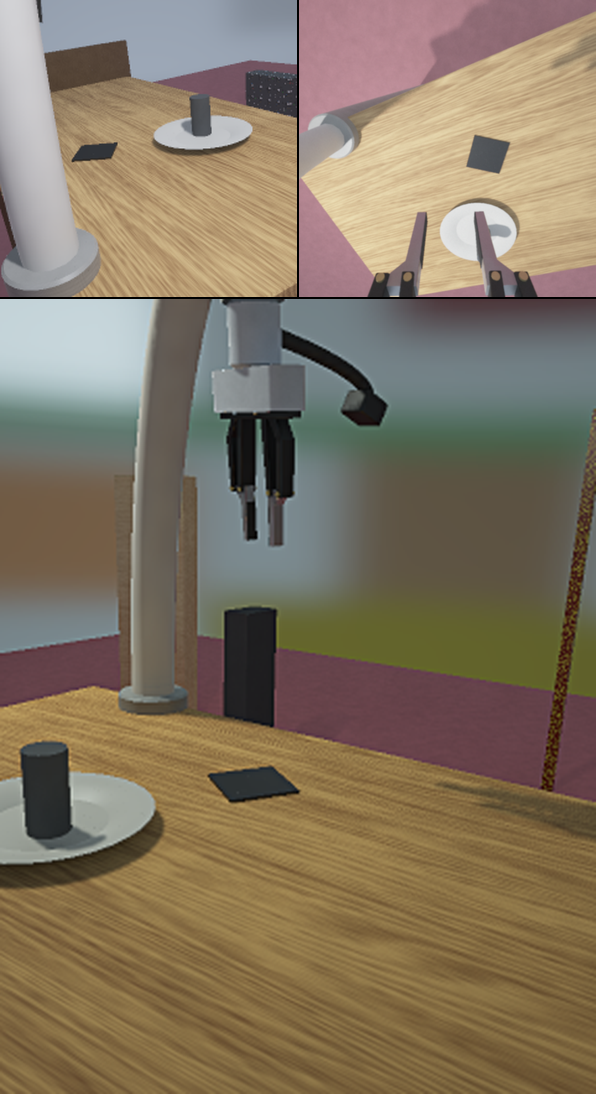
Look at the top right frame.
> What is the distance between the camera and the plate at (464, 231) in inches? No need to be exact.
Close to 17in.
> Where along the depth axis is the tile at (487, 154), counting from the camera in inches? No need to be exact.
Roughly 14in.
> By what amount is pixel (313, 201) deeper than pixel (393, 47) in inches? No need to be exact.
By about 19in.
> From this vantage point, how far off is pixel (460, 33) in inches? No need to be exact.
Roughly 42in.
